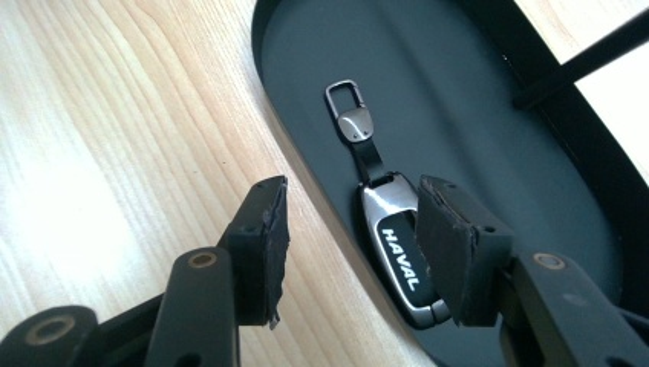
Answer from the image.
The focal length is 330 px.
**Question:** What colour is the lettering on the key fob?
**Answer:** The lettering on the key fob is white.

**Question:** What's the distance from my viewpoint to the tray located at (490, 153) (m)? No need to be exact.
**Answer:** About 0.21 m from the camera.

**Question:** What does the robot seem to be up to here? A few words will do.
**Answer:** Picking up or placing a key fob

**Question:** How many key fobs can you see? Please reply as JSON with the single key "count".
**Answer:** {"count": 1}

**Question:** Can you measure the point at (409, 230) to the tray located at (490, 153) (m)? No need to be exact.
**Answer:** They're about 0.08 m apart.

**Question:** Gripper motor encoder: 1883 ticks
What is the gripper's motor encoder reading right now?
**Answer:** The gripper motor encoder reads 1883 ticks.

